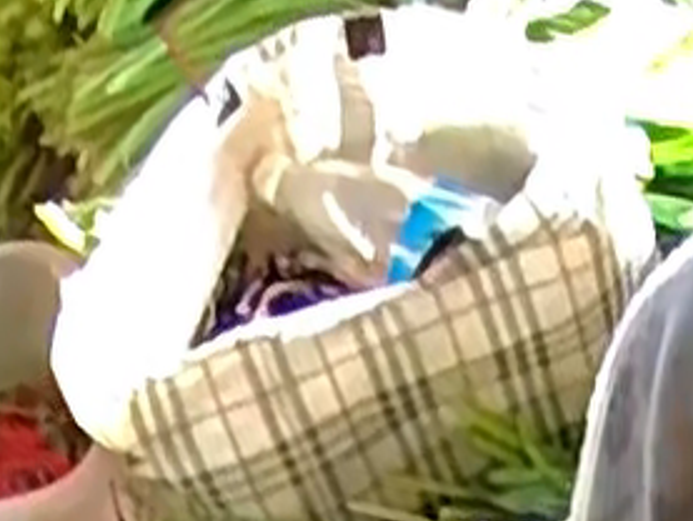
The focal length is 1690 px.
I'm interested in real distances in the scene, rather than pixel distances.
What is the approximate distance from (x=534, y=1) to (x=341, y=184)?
19.6cm

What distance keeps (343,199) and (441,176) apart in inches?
2.36

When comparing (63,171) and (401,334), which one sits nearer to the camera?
(401,334)

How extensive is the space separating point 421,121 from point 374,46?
0.168 ft

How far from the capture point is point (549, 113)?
0.953 meters

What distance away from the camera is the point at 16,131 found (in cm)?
115.6

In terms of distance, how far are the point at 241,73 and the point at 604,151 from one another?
8.39 inches

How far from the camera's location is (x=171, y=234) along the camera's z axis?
929 millimetres

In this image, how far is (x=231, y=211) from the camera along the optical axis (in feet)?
3.205

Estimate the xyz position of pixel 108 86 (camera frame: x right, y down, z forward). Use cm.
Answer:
(-14.8, -10.9, 106.1)

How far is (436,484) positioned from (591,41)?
0.333m

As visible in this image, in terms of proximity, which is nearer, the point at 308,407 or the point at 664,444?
the point at 664,444

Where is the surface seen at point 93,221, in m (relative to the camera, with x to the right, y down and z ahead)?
(-0.152, -0.023, 1.021)

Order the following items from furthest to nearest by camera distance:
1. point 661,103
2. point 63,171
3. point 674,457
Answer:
point 63,171
point 661,103
point 674,457

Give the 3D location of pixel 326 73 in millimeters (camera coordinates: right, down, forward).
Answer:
(-11, -107, 975)

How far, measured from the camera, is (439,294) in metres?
0.820

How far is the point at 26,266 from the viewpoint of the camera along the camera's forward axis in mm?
1049

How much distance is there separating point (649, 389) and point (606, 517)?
41mm

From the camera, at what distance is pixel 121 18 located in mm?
1113

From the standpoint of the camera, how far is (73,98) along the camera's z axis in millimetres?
1089

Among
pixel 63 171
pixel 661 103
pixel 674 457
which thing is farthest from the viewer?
pixel 63 171

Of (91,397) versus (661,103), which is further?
(661,103)

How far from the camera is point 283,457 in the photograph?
840 millimetres
